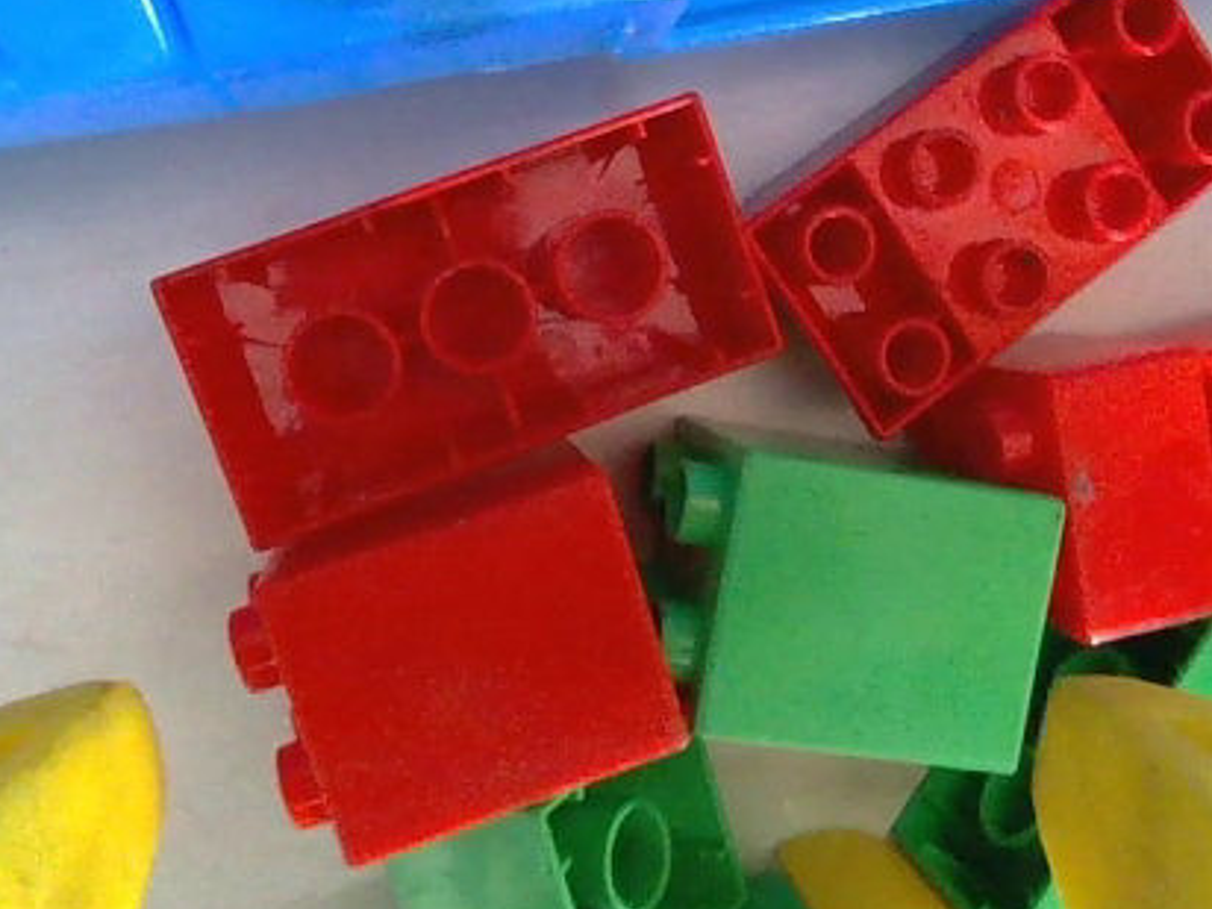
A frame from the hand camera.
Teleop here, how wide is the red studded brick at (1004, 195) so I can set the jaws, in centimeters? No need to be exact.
Probably around 3cm.
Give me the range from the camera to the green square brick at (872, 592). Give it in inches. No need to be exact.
5in.
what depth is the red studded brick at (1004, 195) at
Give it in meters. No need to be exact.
0.14m, roughly.
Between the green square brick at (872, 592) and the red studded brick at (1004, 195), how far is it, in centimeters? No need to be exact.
Looks like 5cm.
